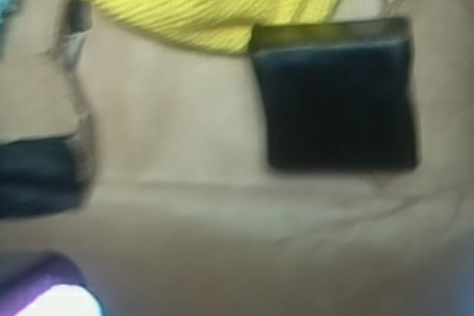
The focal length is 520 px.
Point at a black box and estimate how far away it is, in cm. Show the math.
Location: (335, 96)
Opposite edges: (261, 101), (411, 93)
Size in pixels = √((411 − 261)² + (101 − 93)²) = 150 px
True size ≈ 4.2 cm
Distance = focal length × true size / size in pixels = 520 × 4.2 / 150 = 14.6 cm
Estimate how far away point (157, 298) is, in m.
0.171
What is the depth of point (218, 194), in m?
0.171
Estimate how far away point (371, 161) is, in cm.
14.9
